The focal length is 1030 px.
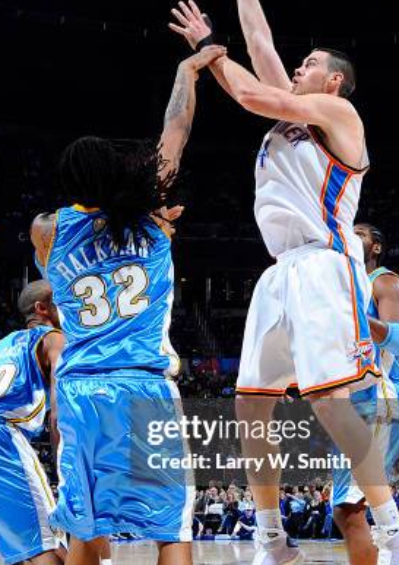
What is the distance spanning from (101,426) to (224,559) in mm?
9603

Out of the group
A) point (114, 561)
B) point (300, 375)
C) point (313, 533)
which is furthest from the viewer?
point (313, 533)

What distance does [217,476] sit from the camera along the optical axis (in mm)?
20893

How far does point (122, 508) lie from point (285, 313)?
50.6 inches

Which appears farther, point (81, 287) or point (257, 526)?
point (257, 526)

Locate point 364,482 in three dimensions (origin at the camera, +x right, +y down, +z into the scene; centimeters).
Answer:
(67, 81, 419)

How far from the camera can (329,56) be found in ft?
15.5

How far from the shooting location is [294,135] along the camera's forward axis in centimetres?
451

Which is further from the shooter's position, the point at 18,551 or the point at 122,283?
the point at 18,551

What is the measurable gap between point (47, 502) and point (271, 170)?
1.72 m

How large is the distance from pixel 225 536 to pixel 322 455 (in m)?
3.31

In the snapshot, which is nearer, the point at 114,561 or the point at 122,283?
the point at 122,283

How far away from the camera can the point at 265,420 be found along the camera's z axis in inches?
172

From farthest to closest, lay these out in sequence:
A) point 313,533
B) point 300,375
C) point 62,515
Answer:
point 313,533, point 300,375, point 62,515

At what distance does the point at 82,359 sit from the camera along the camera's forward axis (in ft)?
11.5

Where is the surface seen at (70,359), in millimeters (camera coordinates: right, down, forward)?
(-443, 264, 3547)

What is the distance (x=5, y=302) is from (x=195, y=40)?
2420 centimetres

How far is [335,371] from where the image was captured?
4.09 meters

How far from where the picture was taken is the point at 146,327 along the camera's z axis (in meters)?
3.54

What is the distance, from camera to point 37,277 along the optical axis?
30.7 m

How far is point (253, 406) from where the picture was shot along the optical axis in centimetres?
439

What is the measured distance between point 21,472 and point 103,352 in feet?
3.81

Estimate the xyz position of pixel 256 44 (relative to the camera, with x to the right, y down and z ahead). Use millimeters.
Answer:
(256, -1068, 4661)
